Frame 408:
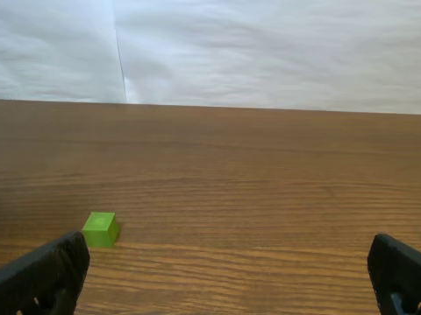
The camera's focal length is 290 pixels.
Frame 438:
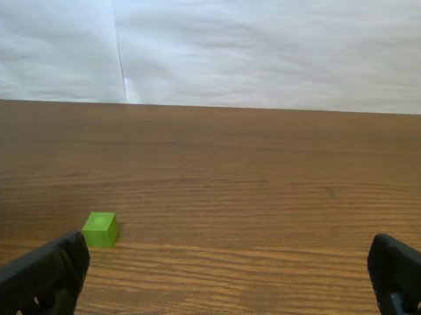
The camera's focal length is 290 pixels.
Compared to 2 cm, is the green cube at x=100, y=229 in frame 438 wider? yes
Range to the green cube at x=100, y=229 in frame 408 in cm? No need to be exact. about 30 cm
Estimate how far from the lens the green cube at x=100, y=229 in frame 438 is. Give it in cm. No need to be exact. about 30 cm
